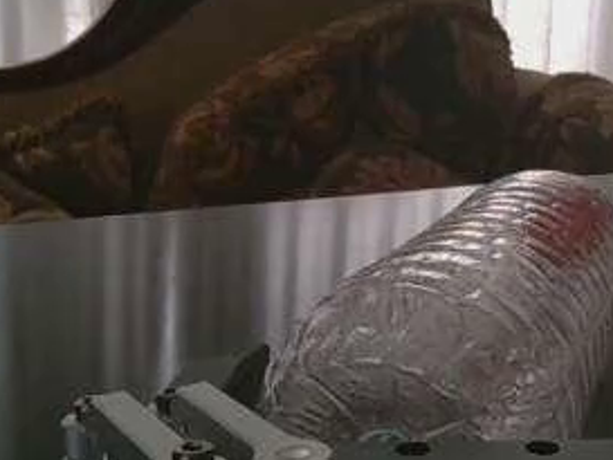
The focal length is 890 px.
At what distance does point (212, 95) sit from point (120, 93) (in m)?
0.172

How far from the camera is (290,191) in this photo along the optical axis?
1.446 metres

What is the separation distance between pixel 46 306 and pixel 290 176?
1.139 m

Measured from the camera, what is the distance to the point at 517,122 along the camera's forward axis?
1.620m

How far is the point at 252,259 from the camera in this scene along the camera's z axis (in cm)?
38.6

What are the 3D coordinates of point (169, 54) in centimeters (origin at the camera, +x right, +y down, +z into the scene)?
(-24.5, -31.8, 161.4)

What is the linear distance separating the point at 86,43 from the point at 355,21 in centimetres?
47.6

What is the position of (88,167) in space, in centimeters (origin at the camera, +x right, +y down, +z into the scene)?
(-33.2, -10.0, 140.3)

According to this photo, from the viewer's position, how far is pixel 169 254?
1.261 ft

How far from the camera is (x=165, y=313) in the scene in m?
0.329

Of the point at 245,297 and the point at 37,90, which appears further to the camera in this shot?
the point at 37,90

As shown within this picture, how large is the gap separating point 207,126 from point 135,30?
0.297m

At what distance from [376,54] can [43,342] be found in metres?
1.295

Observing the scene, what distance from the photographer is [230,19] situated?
5.365ft

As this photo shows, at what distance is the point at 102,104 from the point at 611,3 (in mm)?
2002

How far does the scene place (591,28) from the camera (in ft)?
9.222

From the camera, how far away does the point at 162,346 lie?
30.4 cm

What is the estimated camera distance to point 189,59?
63.35 inches

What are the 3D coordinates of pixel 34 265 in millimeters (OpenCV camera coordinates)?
(-106, 13, 365)
